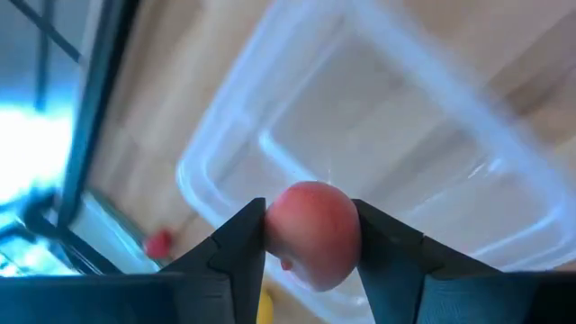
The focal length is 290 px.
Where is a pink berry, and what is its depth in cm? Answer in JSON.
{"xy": [312, 236], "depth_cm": 8.4}
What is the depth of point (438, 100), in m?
0.18
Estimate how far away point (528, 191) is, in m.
0.18
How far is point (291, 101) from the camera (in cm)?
21.8
